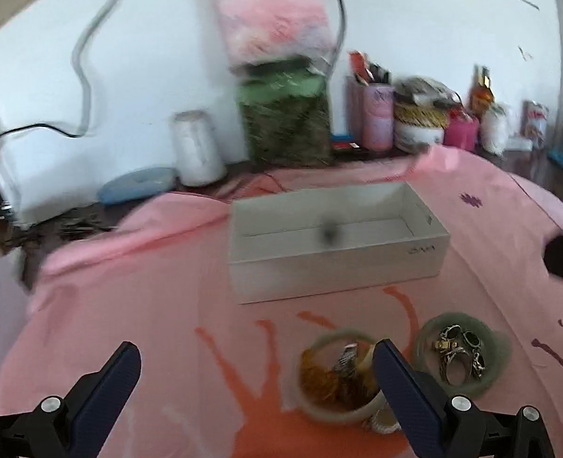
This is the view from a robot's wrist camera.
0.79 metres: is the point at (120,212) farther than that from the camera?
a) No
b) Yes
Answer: a) No
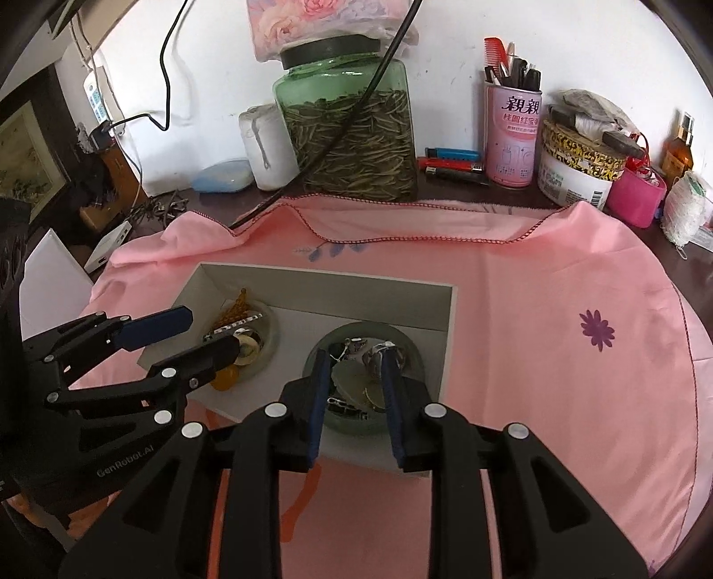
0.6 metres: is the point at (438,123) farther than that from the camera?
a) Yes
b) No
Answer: b) No
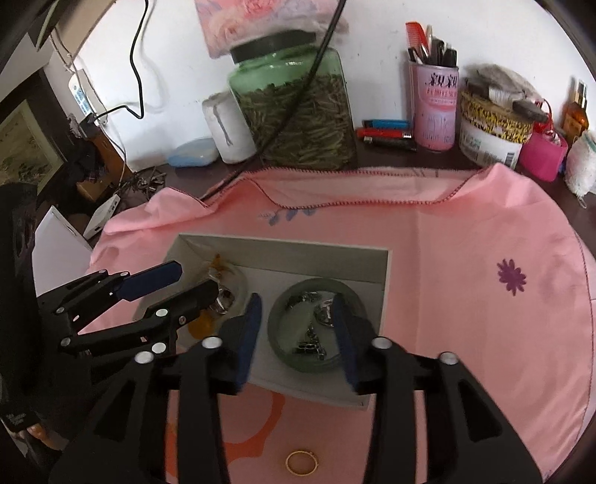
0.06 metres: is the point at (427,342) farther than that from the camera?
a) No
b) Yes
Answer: b) Yes
